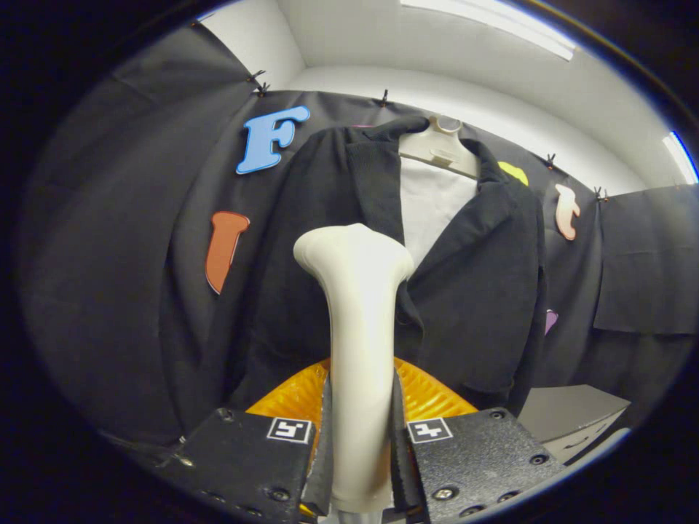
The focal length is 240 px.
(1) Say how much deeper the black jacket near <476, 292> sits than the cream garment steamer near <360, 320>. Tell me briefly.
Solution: 122 mm farther.
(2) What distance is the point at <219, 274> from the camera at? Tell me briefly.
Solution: The camera is 648 mm from the point at <219, 274>.
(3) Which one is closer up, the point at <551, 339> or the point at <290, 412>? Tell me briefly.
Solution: It's the point at <290, 412>.
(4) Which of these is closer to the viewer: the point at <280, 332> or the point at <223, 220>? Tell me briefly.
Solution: Going with the point at <280, 332>.
